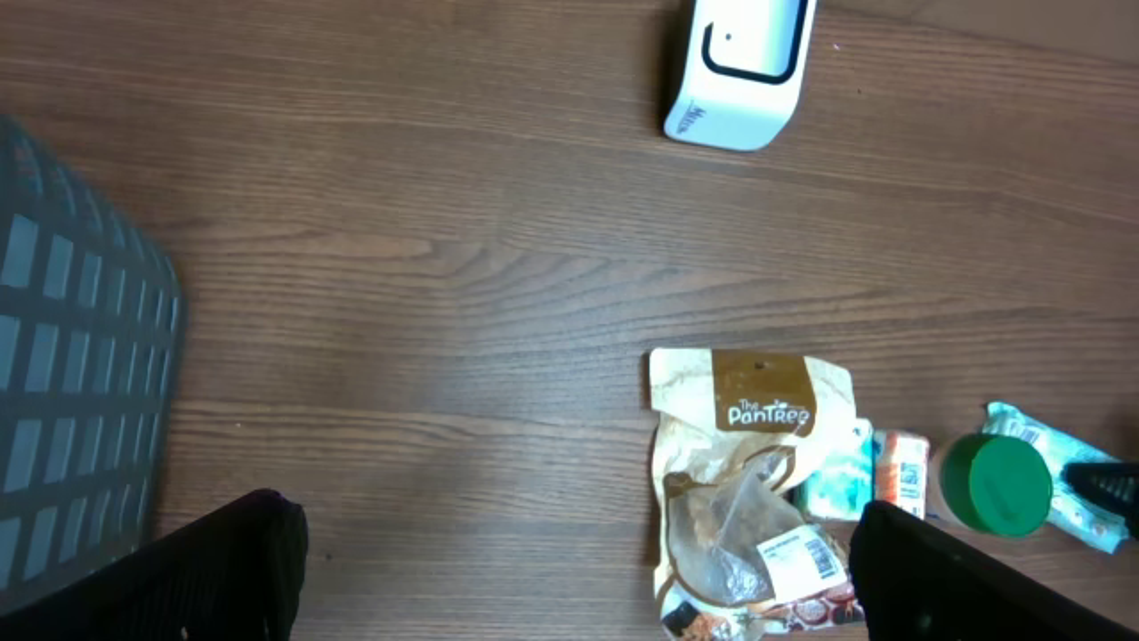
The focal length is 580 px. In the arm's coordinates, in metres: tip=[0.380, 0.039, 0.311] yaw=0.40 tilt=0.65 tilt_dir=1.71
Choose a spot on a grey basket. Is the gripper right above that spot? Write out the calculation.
Grey basket: pixel (93, 305)
Where the gripper would land: (479, 446)
Offset right in the picture ≈ -0.180 m
Offset up in the picture ≈ 0.065 m
Picture right, in the arm's axes = (cos(yaw), sin(yaw)) = (cos(0.40), sin(0.40)) = (0.921, 0.389)
Picture up, in the arm's axes = (-sin(yaw), cos(yaw)) = (-0.389, 0.921)
Move = offset right * picture right + offset up * picture up = -0.180 * (0.921, 0.389) + 0.065 * (-0.389, 0.921) = (-0.191, -0.010) m
Goal = tip + move = (0.380, 0.039) + (-0.191, -0.010) = (0.189, 0.029) m
Distance to move = sqrt((-0.191)^2 + (-0.010)^2) = 0.191 m
Lined up (within 0.02 m)? 0.191 >= 0.02, so no
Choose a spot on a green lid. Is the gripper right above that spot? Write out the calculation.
Green lid: pixel (993, 470)
Where the gripper would land: (479, 446)
Offset right in the picture ≈ 0.332 m
Offset up in the picture ≈ -0.012 m
Picture right, in the arm's axes = (cos(yaw), sin(yaw)) = (cos(0.40), sin(0.40)) = (0.921, 0.389)
Picture up, in the arm's axes = (-sin(yaw), cos(yaw)) = (-0.389, 0.921)
Move = offset right * picture right + offset up * picture up = 0.332 * (0.921, 0.389) + (-0.012) * (-0.389, 0.921) = (0.310, 0.118) m
Goal = tip + move = (0.380, 0.039) + (0.310, 0.118) = (0.690, 0.157) m
Distance to move = sqrt(0.310^2 + 0.118^2) = 0.332 m
Lined up (within 0.02 m)? 0.332 >= 0.02, so no
